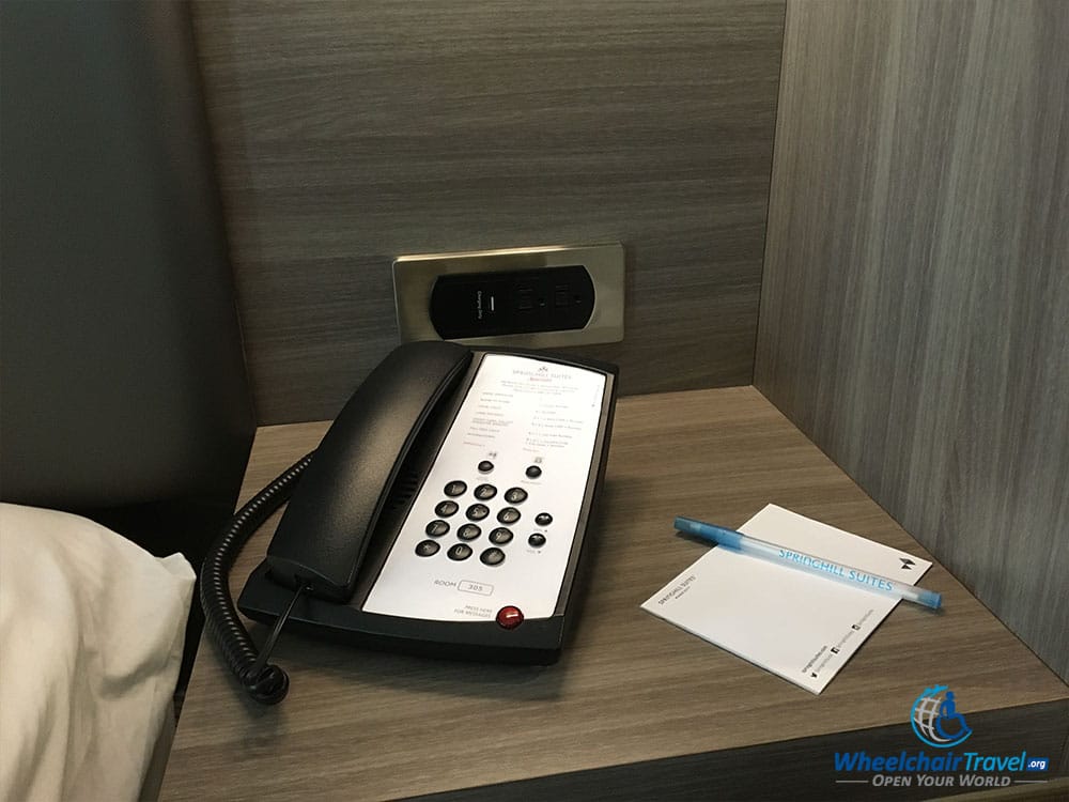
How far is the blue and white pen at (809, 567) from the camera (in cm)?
53.3
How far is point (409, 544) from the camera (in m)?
0.511
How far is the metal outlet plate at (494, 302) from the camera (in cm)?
73.2
